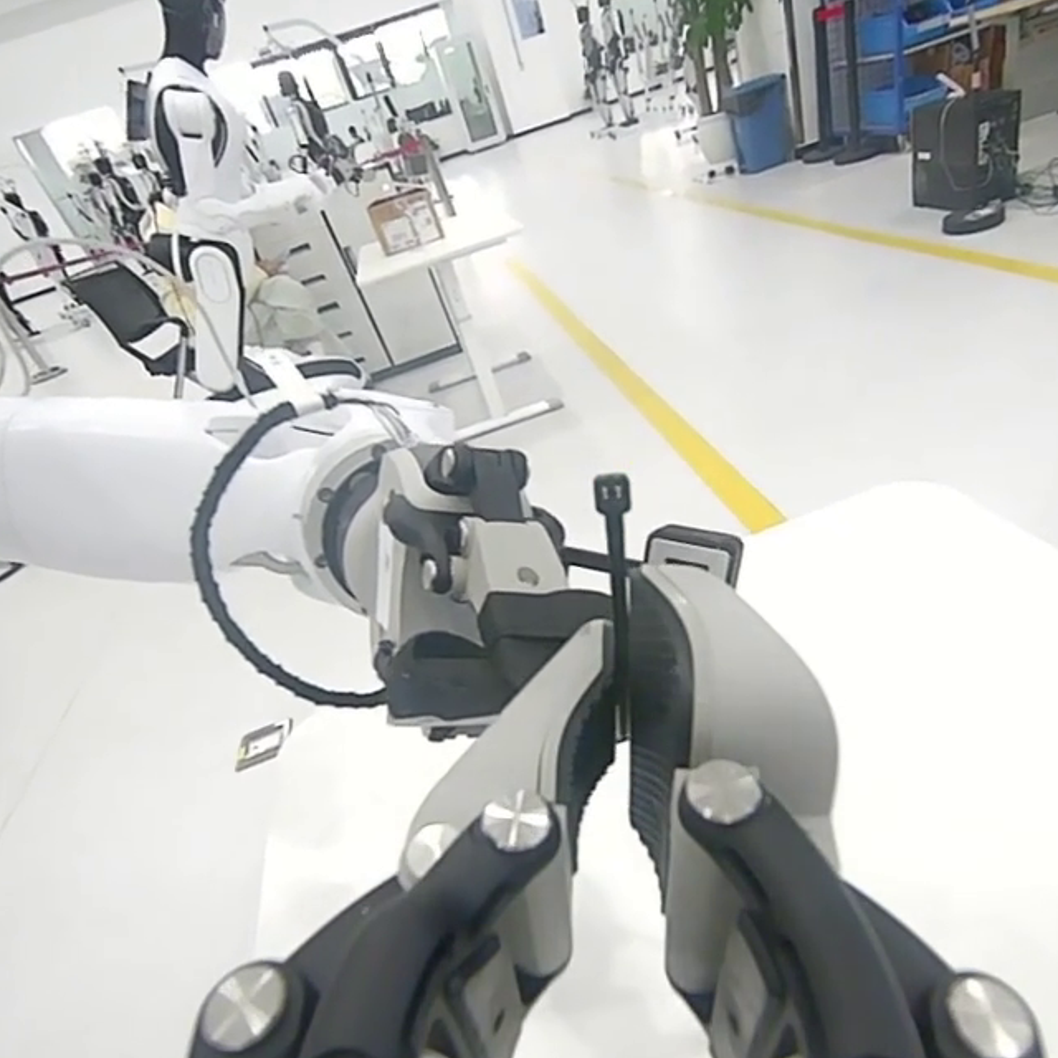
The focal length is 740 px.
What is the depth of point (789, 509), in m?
1.916
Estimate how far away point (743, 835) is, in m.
0.083
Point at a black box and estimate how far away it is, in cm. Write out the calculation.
Position in the image: (961, 142)
Opposite edges: (911, 150), (1017, 150)
Apparent span = 1017 − 911 = 106 px
Physical span ≈ 43.7 cm
Distance from the camera = focal length × physical span / apparent span = 740 × 43.7 / 106 = 305.1 cm
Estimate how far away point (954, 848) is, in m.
0.379
